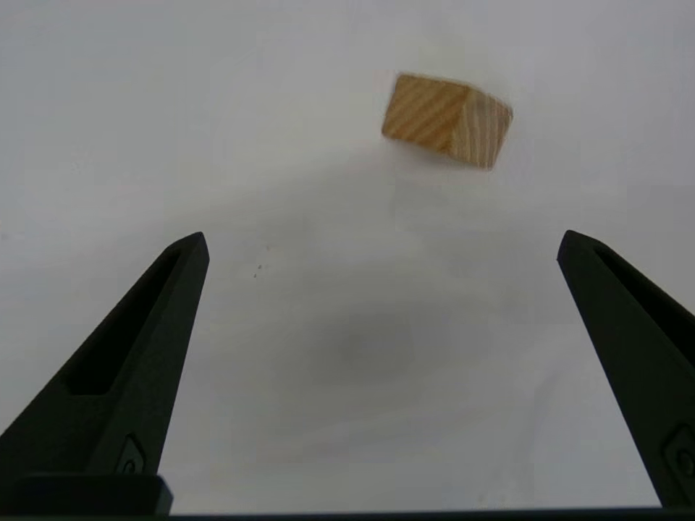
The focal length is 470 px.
Input: Could a parallel gripper set to 6 centimetres close around the small grain-striped wooden block seen at <444, 116>? Reply YES or NO.
Output: YES.
Input: Guess the length of the small grain-striped wooden block seen at <444, 116>. Give it in cm. A rough figure will do. Number only.
Output: 5
